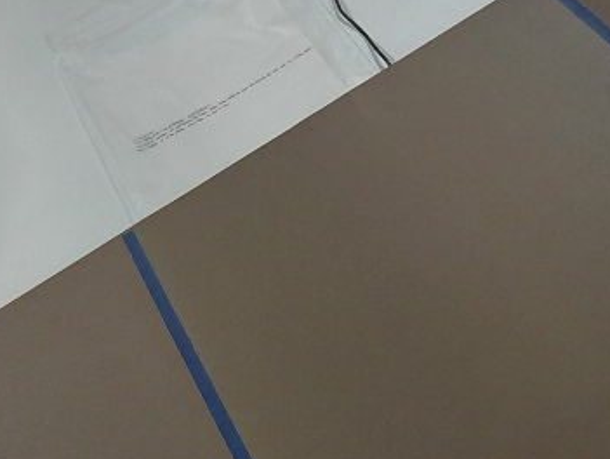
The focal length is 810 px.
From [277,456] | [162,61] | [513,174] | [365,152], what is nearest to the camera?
[277,456]

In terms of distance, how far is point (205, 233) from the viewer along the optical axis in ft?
2.079

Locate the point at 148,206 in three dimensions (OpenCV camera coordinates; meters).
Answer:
(-0.149, -0.022, 0.803)

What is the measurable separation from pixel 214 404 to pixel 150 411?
47 mm

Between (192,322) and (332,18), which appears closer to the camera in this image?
(192,322)

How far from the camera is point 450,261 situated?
56.1 centimetres

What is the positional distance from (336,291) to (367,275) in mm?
25

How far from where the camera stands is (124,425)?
22.57 inches

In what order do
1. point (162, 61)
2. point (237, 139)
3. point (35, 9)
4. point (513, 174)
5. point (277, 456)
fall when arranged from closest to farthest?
1. point (277, 456)
2. point (513, 174)
3. point (237, 139)
4. point (162, 61)
5. point (35, 9)

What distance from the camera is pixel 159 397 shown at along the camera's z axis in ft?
1.890

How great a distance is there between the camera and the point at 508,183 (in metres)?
0.579

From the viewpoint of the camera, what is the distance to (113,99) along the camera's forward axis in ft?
2.912

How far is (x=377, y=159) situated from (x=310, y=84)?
0.224 meters

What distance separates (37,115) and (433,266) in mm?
530

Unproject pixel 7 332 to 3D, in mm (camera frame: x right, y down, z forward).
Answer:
(-224, 79, 640)

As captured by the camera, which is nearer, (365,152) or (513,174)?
(513,174)

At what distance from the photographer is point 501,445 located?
1.603 feet

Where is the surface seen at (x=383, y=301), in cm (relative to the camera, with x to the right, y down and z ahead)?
(5.5, 5.0, 56.2)

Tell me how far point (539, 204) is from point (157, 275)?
290 millimetres

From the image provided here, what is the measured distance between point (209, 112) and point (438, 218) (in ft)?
1.118

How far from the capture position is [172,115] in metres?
0.852

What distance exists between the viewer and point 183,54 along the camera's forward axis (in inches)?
35.13

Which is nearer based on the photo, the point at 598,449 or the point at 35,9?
the point at 598,449
